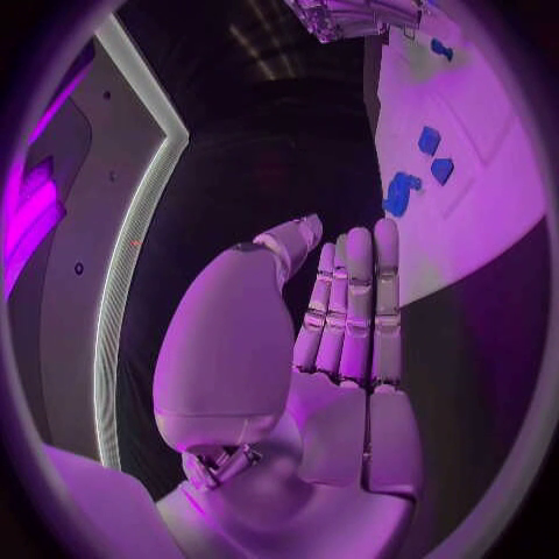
the point at <161, 186>/the point at <253, 212> closer to camera: the point at <253, 212>
spatial distance the point at <141, 276> to the point at <256, 140>: 57.7 inches
viewer distance to the point at <141, 276>: 45.6 inches
depth to the point at <379, 135>: 11.1 inches
depth at the point at <148, 211>: 50.5 inches
the point at <256, 140> distance from lens: 44.9 inches
